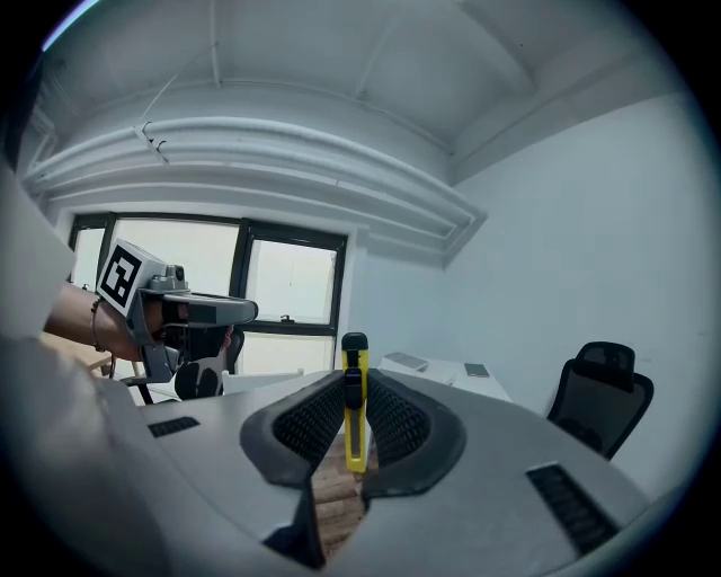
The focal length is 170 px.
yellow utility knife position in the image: (355, 360)
